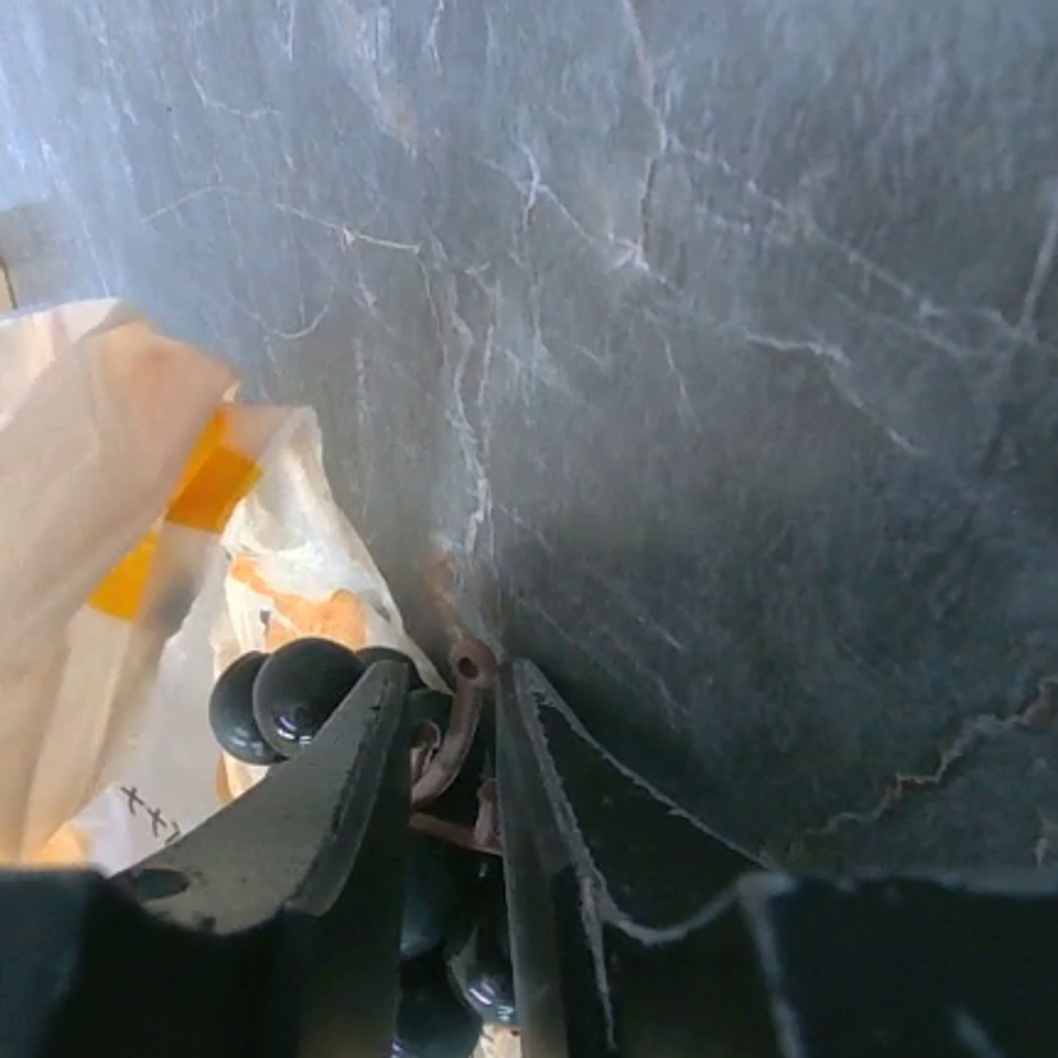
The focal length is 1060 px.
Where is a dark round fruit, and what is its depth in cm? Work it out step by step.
Pixel: (308, 678)
Endpoints: (263, 732), (333, 643)
Apparent size = √((333 − 263)² + (732 − 643)²) = 113 px
Physical size ≈ 1.8 cm
Distance = focal length × physical size ÷ apparent size = 1060 × 1.8 ÷ 113 = 16.9 cm
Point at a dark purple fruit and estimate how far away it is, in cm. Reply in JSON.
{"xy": [430, 1024], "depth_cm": 14.8}
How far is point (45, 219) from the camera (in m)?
0.321
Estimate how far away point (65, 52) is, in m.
0.226
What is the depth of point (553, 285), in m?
0.105
